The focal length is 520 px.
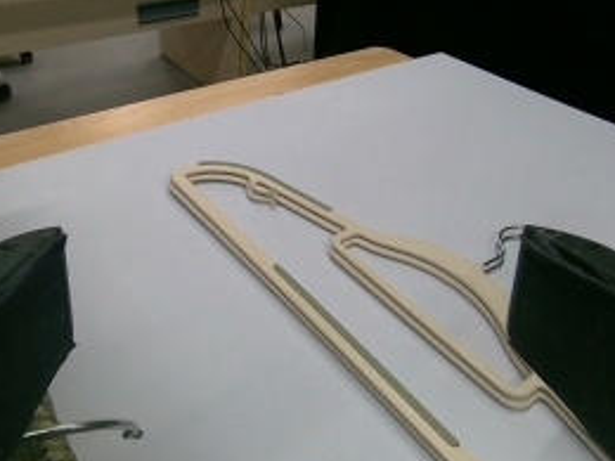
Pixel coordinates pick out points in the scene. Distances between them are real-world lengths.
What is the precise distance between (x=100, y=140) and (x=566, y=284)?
1.574 feet

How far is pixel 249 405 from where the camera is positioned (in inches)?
10.63

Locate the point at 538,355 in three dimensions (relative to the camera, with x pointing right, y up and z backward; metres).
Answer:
(0.039, -0.021, -0.094)

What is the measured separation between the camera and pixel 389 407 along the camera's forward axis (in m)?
0.282

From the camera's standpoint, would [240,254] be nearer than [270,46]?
Yes

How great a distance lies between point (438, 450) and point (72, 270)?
0.242 meters

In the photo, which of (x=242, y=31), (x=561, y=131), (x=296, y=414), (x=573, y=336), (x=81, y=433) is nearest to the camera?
(x=573, y=336)

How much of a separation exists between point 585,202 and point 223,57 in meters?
1.566

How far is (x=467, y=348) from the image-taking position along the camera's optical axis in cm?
32.5

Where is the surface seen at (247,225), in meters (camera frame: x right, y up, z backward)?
(-0.047, 0.004, -0.385)

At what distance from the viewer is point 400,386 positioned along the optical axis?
0.958 feet

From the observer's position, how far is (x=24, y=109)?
5.387 ft

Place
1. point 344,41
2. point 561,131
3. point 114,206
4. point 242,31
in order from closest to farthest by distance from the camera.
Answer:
point 114,206 < point 561,131 < point 344,41 < point 242,31

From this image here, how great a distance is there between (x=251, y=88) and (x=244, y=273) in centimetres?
34.0

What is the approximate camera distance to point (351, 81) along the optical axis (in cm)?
61.8

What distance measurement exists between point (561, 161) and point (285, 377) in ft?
1.222

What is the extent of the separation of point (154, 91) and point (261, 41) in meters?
0.436

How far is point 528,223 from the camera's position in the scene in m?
0.435

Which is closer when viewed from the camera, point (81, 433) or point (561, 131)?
point (81, 433)

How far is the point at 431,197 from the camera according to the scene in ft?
1.464

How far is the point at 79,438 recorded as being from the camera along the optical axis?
24.0 cm

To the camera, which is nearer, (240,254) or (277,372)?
(277,372)

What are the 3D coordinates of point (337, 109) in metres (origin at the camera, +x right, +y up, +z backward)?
(0.029, 0.129, -0.555)
